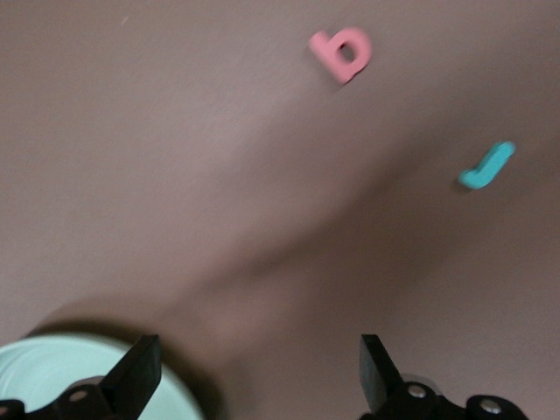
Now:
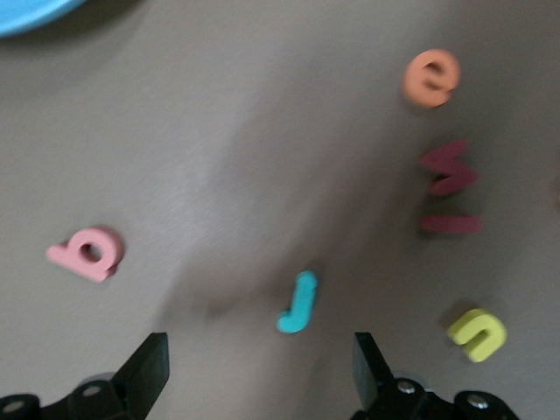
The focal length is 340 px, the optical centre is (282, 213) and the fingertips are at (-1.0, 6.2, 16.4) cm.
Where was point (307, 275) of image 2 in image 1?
[507, 144]
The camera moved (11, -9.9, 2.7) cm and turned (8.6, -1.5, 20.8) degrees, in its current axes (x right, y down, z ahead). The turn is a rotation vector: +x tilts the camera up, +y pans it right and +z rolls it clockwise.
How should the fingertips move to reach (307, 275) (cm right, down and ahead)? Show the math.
In image 1: (507, 144)
Lens distortion: small
With the camera's turn undone = (507, 144) rotated by (-8.6, 1.5, -20.8) degrees = (482, 119)
Parallax in x = 482 - 307 = 175 px
Pixels from centre = 482 - 282 = 200 px
Depth = (focal length × move right - pixels from centre × move ahead) / parallax = (340 × 11 - 200 × 2.7) / 175 = (3740 - 540) / 175 = 3200 / 175 = 18.3 cm
Right of the camera = (x - centre x) × depth / focal length = (307 - 282) × 18.3 / 340 = 1.3 cm
Down from the camera = (y - centre y) × depth / focal length = (275 - 213) × 18.3 / 340 = 3.3 cm
From the fingertips = (right, down, depth) - fingertips = (1.3, 3.3, 18.3) - (-1.0, 6.2, 16.4) = (2.3, -2.9, 1.9) cm
Between the fingers? no
